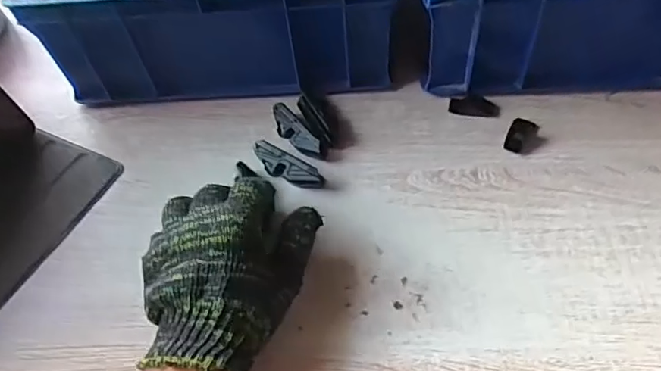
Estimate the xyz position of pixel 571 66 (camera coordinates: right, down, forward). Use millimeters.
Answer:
(219, -109, 486)

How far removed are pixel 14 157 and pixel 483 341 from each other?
1.530 feet

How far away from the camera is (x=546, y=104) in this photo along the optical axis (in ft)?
1.629

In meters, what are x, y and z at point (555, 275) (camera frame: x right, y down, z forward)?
(0.170, 0.068, 0.404)

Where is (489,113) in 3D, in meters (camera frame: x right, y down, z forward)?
(0.148, -0.068, 0.499)

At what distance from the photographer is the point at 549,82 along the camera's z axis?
50.1cm

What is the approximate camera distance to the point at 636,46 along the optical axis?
468 millimetres

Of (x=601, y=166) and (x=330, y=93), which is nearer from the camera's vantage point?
(x=601, y=166)

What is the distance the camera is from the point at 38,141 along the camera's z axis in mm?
531

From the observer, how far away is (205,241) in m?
0.361

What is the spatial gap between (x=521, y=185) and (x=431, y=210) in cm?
8.1

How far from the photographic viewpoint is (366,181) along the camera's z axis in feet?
1.534

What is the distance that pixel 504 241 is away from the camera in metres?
0.425

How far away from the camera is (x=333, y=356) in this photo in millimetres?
385

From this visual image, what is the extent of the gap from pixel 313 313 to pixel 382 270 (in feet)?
0.208

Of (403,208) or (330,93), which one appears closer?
(403,208)

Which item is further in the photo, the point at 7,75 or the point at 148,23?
the point at 7,75

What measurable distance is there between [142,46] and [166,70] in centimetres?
3.3

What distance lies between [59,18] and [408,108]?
32.1 centimetres

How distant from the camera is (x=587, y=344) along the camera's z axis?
1.217 ft

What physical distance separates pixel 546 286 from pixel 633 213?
3.99 inches

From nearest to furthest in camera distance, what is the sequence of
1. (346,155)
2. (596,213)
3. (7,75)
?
(596,213) → (346,155) → (7,75)

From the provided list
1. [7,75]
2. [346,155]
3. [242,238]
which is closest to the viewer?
[242,238]
